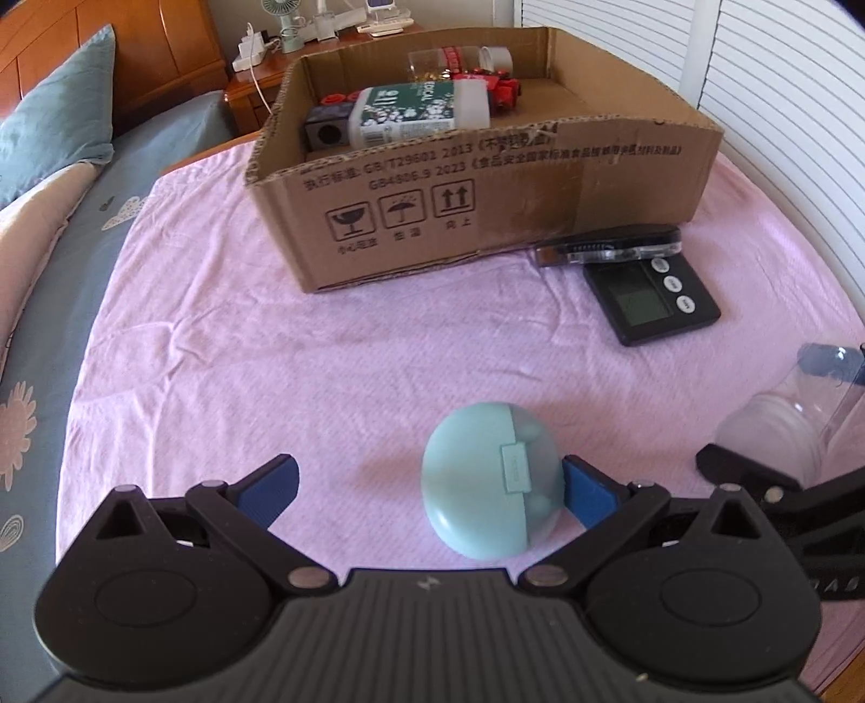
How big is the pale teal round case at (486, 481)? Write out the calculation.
True size ≈ 4.8 cm
Opposite edges: (421, 481), (563, 481)
Apparent size = 563 - 421 = 142 px
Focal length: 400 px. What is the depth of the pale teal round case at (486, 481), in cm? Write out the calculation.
Depth = focal length × true size / apparent size = 400 × 4.8 / 142 = 13.5 cm
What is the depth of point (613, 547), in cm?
6.4
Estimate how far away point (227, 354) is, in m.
0.198
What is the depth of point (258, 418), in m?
0.179
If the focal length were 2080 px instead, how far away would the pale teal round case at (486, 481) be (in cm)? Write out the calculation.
Depth = focal length × true size / apparent size = 2080 × 4.8 / 142 = 70.3 cm
